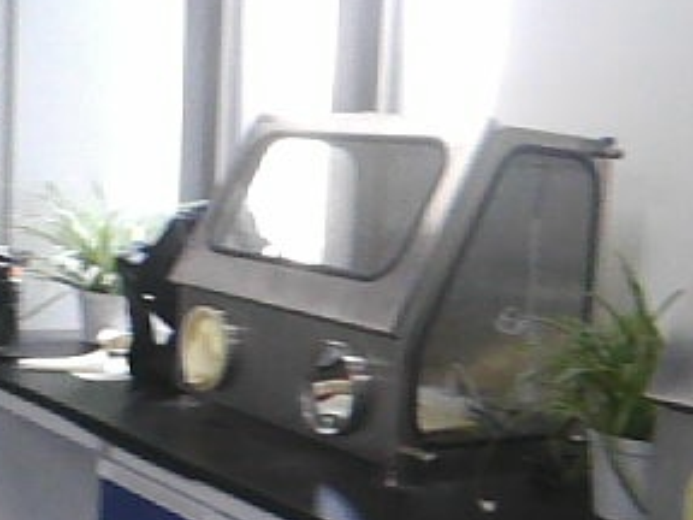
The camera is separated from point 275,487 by 171.6 cm.
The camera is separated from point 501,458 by 182.5 cm.
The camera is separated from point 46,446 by 271.7 cm.
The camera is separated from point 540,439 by 186.2 cm.
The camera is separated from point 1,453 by 266.7 cm.
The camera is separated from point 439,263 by 174.1 cm.
